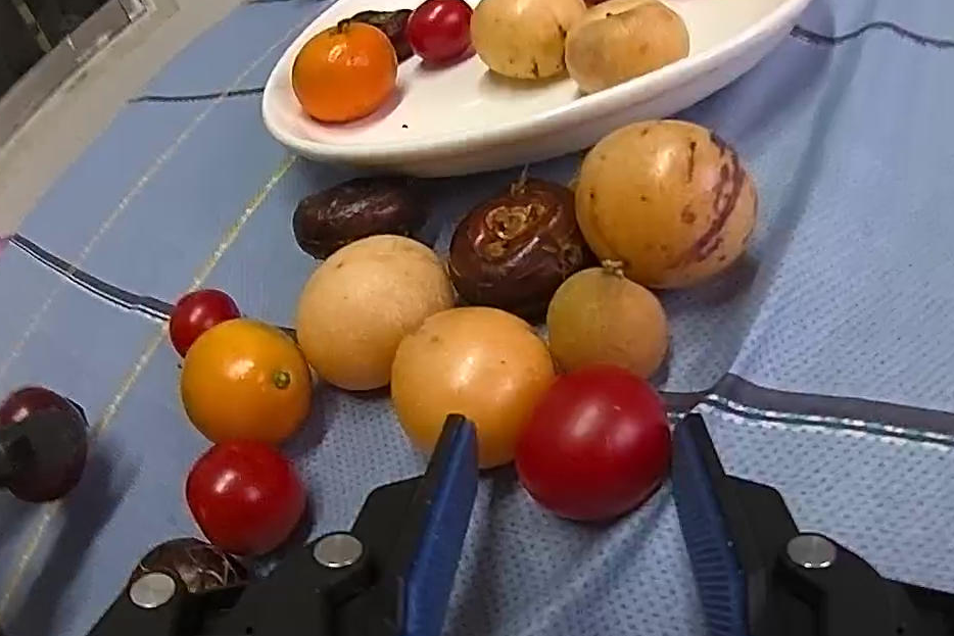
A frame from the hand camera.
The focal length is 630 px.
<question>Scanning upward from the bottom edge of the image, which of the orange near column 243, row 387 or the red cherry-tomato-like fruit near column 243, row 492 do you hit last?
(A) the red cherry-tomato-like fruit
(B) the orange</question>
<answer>(B)</answer>
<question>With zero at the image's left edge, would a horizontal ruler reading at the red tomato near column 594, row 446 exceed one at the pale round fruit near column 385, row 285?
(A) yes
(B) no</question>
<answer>(A)</answer>
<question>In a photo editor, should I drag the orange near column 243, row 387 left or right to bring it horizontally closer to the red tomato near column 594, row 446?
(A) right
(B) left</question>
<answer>(A)</answer>
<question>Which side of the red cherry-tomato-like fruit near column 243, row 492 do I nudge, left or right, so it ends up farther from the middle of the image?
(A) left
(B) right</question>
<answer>(B)</answer>
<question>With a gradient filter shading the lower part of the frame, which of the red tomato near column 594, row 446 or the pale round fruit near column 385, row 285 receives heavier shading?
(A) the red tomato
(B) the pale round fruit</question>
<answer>(A)</answer>
